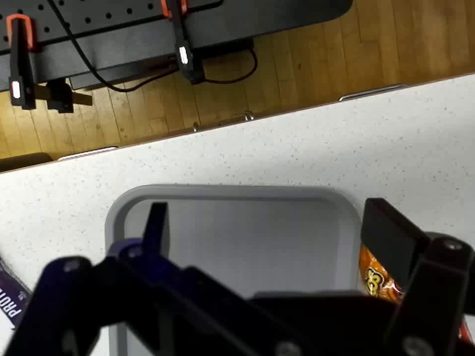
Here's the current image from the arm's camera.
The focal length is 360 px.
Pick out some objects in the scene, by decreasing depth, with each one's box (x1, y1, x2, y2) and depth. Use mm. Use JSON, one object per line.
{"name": "black clamp", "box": [6, 14, 93, 114], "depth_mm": 516}
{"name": "gray plastic tray", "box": [105, 185, 361, 356], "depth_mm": 445}
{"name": "orange snack bag", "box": [359, 245, 472, 342], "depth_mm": 427}
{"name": "black clamp", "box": [161, 0, 205, 85], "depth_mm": 408}

